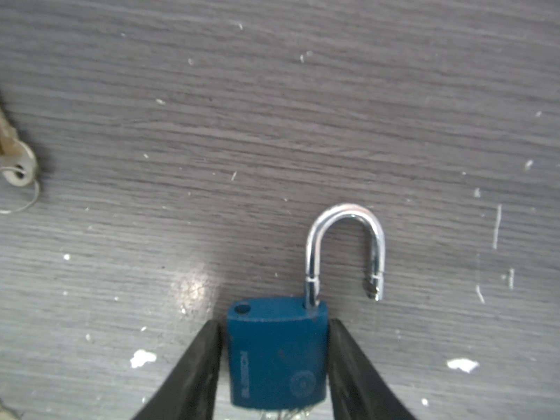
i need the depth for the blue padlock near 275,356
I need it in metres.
Around 0.086 metres.
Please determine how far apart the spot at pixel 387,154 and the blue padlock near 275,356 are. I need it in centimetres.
My estimate is 8.1 centimetres.
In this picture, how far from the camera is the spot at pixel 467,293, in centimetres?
Maybe 10.2 centimetres.
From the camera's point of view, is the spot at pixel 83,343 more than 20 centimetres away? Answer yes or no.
No.
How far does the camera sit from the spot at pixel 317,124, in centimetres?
About 8.7 centimetres.
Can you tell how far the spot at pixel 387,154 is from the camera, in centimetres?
About 9.1 centimetres.
